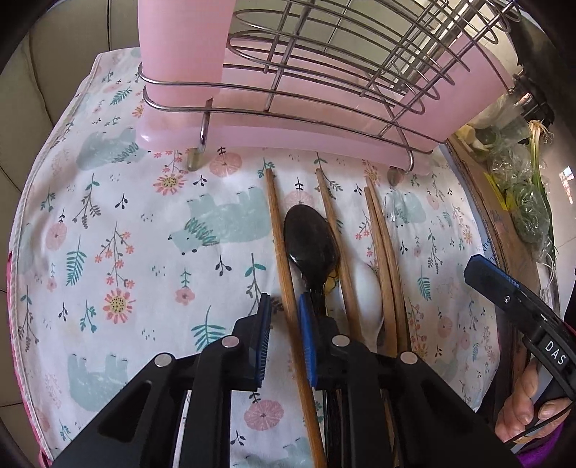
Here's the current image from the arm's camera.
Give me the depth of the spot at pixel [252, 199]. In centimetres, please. 14.4
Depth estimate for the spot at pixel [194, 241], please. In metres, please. 0.124
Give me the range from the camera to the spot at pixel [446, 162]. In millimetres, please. 254
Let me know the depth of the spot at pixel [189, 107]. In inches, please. 4.3
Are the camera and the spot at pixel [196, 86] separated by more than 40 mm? Yes.
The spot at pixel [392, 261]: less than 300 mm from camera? Yes.
